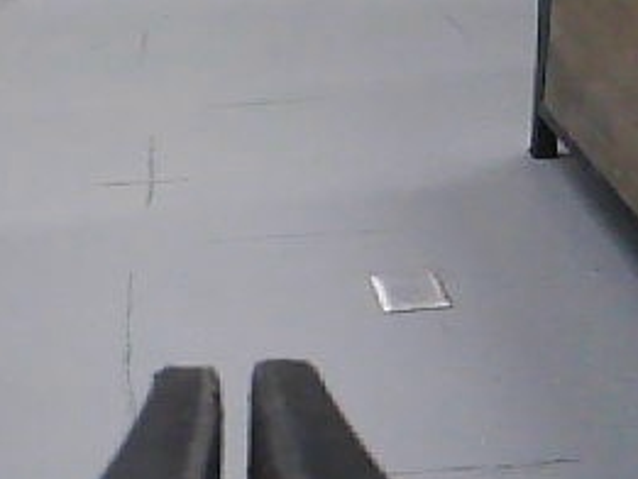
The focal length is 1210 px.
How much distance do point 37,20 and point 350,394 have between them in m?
2.104

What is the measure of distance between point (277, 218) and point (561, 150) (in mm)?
630

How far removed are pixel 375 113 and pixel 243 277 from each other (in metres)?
0.794

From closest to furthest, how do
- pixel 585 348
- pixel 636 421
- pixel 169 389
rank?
pixel 169 389
pixel 636 421
pixel 585 348

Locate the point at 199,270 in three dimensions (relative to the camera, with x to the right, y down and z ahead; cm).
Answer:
(-21.1, 5.4, 211.9)

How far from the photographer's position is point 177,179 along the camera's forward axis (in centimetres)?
246.3

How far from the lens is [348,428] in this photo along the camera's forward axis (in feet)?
0.343

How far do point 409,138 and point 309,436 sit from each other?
2531mm

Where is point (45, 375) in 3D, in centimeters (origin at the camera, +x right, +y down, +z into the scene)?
(-41.7, 20.7, 183.6)

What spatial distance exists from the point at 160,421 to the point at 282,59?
3.031 m

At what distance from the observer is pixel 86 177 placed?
2.489m

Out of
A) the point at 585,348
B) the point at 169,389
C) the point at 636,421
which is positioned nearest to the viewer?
the point at 169,389

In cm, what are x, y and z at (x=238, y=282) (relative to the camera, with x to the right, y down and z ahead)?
(-13.9, 7.4, 208.1)

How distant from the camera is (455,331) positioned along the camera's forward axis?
6.302 feet

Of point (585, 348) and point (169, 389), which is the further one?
point (585, 348)

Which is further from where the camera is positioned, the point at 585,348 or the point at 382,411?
the point at 585,348

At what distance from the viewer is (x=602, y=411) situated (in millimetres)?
1723

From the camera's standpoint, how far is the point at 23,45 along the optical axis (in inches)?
129.11

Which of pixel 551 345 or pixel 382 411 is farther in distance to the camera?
pixel 551 345

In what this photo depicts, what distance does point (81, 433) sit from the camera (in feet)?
5.595

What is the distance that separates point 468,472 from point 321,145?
1.113 metres

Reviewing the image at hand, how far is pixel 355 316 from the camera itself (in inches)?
77.41

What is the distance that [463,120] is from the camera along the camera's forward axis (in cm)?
268.9
